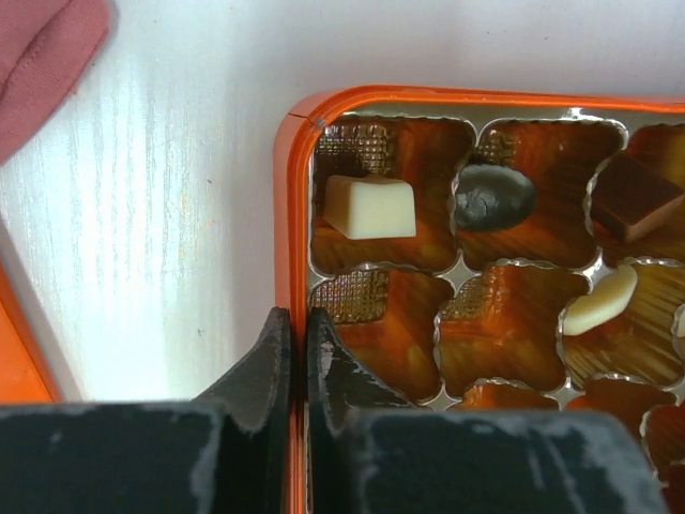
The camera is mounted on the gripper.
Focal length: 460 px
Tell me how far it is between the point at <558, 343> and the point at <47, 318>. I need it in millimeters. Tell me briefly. Approximately 184 millimetres.
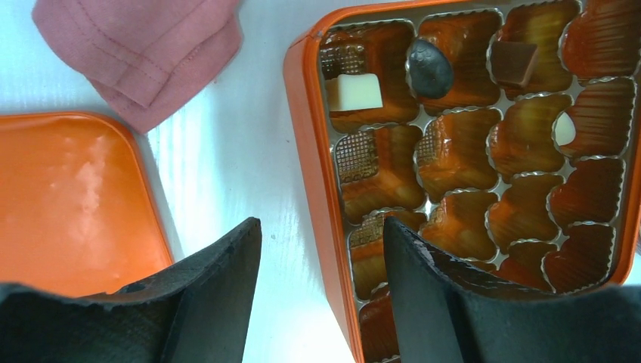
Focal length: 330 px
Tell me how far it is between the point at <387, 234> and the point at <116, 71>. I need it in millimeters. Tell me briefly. Approximately 134 millimetres.
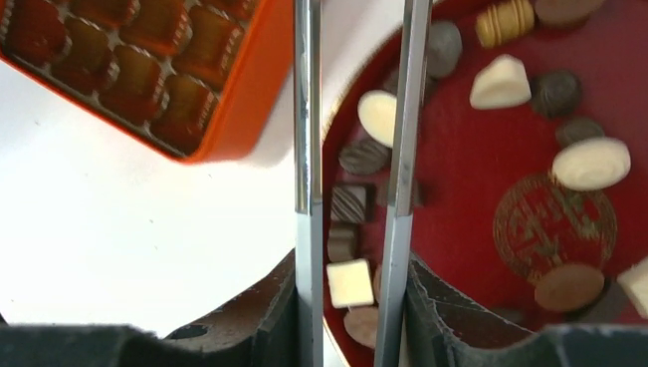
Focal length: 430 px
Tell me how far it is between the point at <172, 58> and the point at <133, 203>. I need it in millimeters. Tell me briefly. Approximately 120 millimetres.
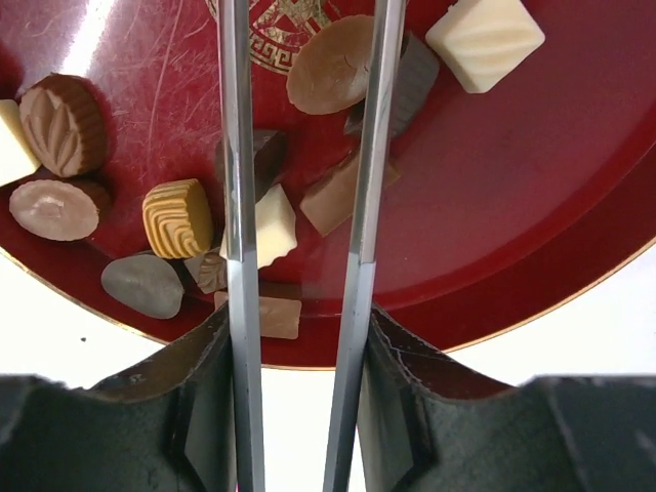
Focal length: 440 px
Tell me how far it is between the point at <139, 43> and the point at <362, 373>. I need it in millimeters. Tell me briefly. Approximately 132 millimetres.
